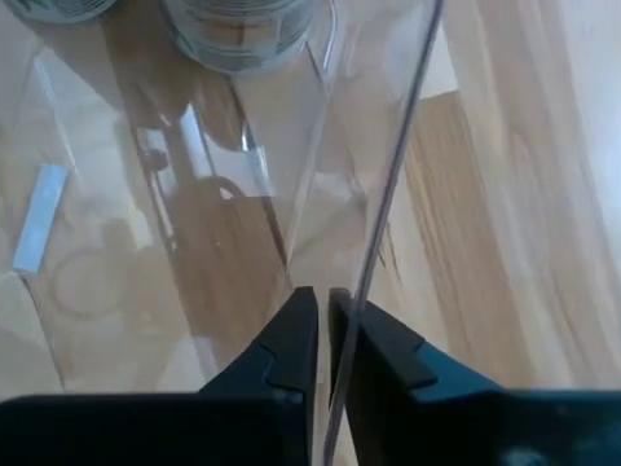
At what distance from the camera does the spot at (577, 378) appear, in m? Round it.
The camera is 0.19 m from the spot at (577, 378).
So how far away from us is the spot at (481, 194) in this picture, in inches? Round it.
Around 7 in.
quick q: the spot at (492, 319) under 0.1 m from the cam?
no
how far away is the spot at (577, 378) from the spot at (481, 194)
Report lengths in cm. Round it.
Straight line: 9 cm.
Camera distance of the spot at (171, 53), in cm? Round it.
Estimated at 16 cm.
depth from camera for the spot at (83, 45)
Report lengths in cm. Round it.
Maybe 15 cm.
